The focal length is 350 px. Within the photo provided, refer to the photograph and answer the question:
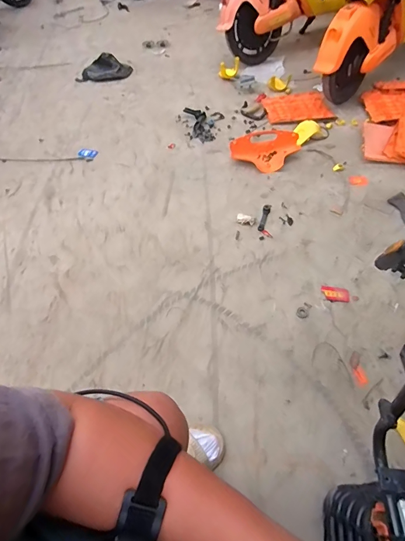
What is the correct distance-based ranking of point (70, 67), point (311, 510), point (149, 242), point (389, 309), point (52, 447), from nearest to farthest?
point (52, 447), point (311, 510), point (389, 309), point (149, 242), point (70, 67)

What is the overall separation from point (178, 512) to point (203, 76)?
2271 mm

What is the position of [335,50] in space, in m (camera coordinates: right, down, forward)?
(0.581, -0.957, 1.518)

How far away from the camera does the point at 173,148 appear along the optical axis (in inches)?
64.15

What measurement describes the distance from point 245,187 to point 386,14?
105.3 centimetres

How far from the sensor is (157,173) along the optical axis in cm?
155.0

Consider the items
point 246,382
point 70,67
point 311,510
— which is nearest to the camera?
point 311,510

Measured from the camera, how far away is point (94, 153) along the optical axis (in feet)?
5.43

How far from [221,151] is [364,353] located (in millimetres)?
1073

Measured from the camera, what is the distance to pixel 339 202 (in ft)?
4.42

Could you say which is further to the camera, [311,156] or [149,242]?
[311,156]

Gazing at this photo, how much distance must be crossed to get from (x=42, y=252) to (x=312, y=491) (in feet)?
3.67

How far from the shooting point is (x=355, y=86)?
5.832 feet

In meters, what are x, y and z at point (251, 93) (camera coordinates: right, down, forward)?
(0.267, -0.969, 1.913)

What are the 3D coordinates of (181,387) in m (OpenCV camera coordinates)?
(-0.055, 0.310, 0.929)

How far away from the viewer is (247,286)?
1.13 metres

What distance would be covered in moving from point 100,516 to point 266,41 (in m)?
2.46

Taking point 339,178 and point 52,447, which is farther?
point 339,178

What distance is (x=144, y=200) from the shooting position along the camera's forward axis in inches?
56.64

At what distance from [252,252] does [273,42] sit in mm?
1598

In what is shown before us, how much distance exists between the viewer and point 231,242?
125.0 centimetres

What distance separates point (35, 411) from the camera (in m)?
0.28

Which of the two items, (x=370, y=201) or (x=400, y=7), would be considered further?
(x=400, y=7)
